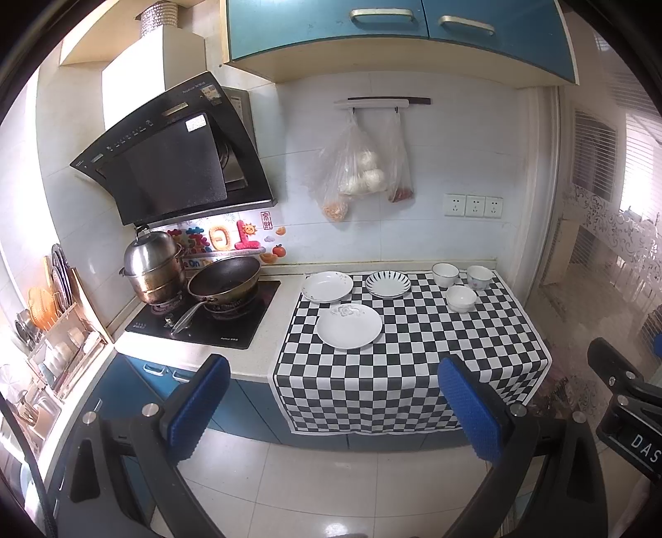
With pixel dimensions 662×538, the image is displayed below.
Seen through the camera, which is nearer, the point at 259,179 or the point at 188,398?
the point at 188,398

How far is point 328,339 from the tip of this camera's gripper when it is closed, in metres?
0.629

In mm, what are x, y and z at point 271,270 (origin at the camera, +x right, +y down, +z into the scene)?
(-269, -41, 1106)

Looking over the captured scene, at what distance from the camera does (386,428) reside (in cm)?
72.3

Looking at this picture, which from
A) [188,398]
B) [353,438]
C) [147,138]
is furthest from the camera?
[353,438]

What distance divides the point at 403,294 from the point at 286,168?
627 mm

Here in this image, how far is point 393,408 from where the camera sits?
0.648m

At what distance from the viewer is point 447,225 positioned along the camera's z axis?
896 millimetres

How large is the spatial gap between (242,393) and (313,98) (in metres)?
1.009

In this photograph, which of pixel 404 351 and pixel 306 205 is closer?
pixel 404 351

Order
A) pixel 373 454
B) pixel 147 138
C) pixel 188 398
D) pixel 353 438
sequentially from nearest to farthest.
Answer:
pixel 188 398
pixel 147 138
pixel 353 438
pixel 373 454

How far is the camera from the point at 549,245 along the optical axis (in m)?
0.655

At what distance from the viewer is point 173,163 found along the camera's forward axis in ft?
2.135

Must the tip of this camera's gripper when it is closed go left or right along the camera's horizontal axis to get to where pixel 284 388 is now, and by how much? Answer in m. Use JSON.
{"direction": "left", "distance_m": 0.131}

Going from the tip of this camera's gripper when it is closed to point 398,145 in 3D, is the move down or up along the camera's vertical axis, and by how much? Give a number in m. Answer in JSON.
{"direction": "up", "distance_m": 0.473}

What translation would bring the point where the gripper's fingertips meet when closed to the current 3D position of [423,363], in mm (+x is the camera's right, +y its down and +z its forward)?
(243, 188, 491)

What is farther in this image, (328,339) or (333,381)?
(328,339)

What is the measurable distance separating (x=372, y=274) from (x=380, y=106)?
2.096ft

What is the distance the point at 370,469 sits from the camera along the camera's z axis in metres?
0.951

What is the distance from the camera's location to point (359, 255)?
3.364 ft

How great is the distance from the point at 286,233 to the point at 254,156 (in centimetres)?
36.5

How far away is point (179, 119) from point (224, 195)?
0.297 meters

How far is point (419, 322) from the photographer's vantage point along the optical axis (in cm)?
75.6

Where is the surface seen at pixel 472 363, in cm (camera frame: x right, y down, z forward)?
(38.3, 22.6, 59.2)

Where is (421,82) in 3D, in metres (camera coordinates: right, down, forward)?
(0.299, -0.657, 0.618)

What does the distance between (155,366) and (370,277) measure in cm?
91.5

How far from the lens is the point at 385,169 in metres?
0.754
